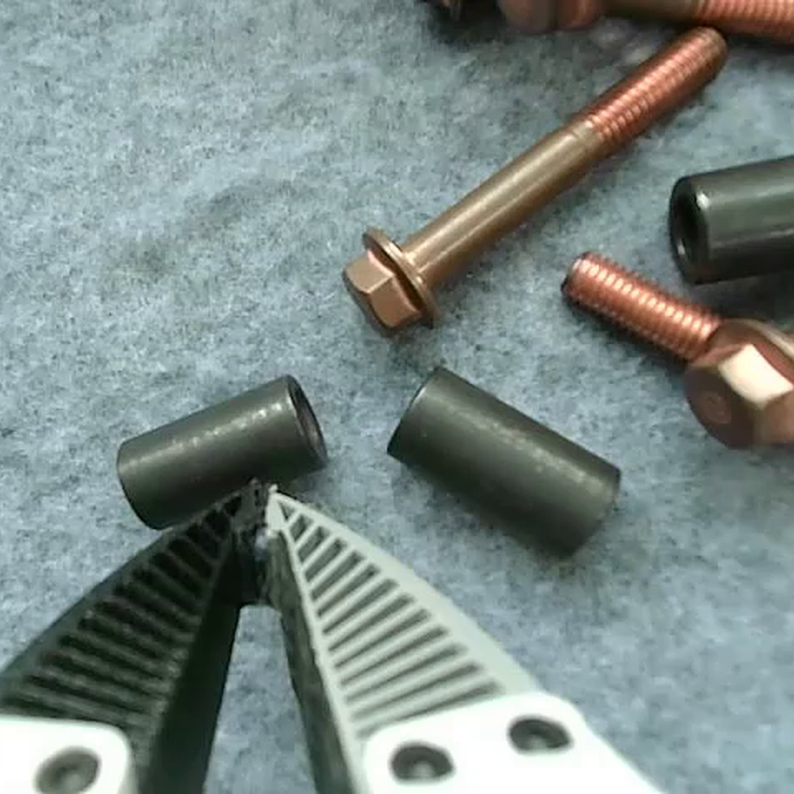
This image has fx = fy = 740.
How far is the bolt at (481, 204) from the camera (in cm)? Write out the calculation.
True span ~ 7.3 cm
Edges: (362, 306), (681, 35)
Span in the image = sqrt((681 - 362)**2 + (306 - 35)**2) = 419 px
Distance from the camera = focal length * true span / span in the image = 740 * 7.3 / 419 = 12.9 cm
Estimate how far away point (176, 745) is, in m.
0.09
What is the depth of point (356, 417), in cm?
13.9
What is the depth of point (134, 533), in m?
0.15
